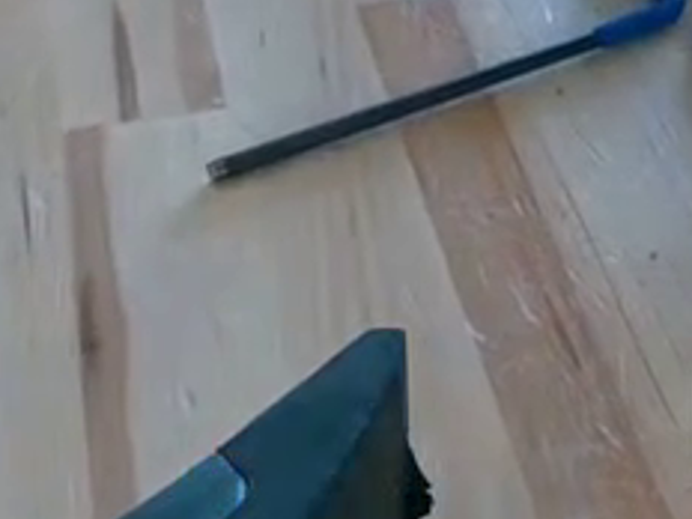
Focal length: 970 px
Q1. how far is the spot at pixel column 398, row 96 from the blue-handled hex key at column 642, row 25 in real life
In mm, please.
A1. 82 mm

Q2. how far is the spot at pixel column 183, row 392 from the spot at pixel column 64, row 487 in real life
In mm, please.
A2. 30 mm

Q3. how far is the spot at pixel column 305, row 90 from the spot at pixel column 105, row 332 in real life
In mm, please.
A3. 89 mm

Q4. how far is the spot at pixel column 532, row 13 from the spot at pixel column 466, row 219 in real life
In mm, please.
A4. 85 mm

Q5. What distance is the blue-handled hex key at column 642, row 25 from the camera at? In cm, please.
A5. 28.6 cm

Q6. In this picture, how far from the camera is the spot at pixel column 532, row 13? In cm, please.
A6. 29.4 cm

